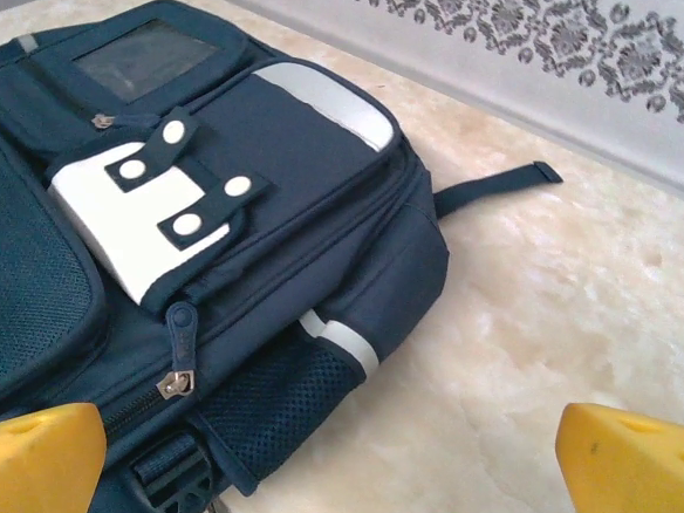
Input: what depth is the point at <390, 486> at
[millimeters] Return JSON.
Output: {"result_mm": 233}
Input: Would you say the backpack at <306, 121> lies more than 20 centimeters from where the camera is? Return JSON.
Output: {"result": true}
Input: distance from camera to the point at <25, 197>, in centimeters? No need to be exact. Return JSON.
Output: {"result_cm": 24}
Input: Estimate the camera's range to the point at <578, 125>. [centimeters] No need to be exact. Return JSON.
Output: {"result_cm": 44}
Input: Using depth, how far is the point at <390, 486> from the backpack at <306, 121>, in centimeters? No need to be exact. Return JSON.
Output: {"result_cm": 21}
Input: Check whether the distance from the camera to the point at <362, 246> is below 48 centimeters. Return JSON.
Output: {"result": true}
